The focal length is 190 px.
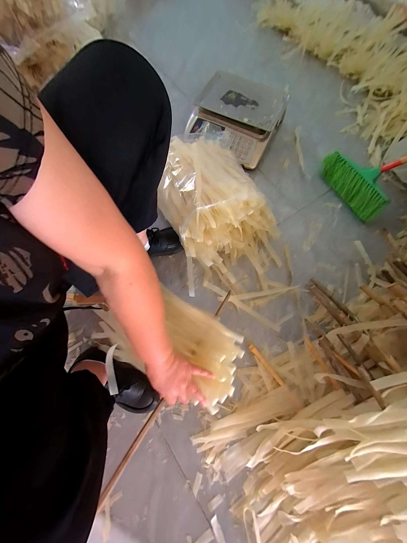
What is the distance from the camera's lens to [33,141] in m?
0.138

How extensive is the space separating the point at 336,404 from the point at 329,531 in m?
0.255

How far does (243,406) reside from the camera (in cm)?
52.4

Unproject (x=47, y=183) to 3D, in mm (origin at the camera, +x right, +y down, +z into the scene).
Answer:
(-126, -71, 153)

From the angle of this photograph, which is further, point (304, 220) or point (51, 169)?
point (304, 220)

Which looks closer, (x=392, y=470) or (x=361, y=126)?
(x=392, y=470)

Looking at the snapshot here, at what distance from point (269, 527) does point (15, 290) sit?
740 millimetres

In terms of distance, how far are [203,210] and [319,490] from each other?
2.323 ft

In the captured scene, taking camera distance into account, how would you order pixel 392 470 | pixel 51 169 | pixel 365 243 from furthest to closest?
pixel 365 243 → pixel 392 470 → pixel 51 169

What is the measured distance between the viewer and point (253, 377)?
21.78 inches

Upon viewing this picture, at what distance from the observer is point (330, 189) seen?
2.506ft

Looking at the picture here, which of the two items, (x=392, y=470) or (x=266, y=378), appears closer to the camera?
(x=392, y=470)

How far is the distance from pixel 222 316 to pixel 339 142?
3.064 ft

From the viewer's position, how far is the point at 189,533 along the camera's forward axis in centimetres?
45.2

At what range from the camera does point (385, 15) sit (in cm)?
100.1

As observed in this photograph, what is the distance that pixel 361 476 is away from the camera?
1.234 feet

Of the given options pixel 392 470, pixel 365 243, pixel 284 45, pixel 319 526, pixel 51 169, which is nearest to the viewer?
pixel 51 169

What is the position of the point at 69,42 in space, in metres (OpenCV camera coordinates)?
(-0.492, -0.837, 0.695)

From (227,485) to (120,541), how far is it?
273mm

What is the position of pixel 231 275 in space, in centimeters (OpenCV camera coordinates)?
(9.1, 1.2, 62.5)

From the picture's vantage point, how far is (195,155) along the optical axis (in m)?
0.551

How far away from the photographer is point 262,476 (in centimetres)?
48.1

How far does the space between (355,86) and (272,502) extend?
1.584 m
